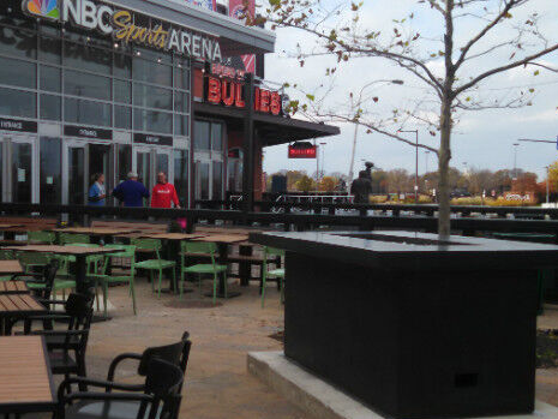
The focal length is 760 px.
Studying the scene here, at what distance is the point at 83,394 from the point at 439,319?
2.07 m

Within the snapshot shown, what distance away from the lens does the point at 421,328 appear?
413 centimetres

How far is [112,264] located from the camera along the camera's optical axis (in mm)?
13138

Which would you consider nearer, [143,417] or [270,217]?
[143,417]

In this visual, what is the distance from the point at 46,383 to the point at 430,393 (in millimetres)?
2268

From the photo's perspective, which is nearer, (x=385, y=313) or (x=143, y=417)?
(x=143, y=417)

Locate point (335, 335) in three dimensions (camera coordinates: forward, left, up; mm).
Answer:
(4829, -360, -805)

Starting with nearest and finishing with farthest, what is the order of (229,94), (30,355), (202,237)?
(30,355) < (202,237) < (229,94)

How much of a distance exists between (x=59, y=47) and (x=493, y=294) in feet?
62.6

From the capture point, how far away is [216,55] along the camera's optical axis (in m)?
25.0

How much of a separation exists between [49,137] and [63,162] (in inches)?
31.3

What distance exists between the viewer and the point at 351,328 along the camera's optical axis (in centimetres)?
458

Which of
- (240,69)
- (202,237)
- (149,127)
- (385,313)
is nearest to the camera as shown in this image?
(385,313)

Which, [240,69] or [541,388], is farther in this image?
[240,69]

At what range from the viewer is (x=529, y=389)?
436 cm

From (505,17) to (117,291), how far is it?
279 inches

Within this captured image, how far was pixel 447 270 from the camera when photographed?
4.10 meters

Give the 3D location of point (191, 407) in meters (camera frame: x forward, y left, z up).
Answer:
(4.96, 0.58, -1.31)

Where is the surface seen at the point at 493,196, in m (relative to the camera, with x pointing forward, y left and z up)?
(66.49, -18.68, 1.14)

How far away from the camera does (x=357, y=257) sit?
13.6 ft

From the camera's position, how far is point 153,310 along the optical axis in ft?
30.5

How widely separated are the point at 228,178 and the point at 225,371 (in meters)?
26.1

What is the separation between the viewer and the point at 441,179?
6078mm
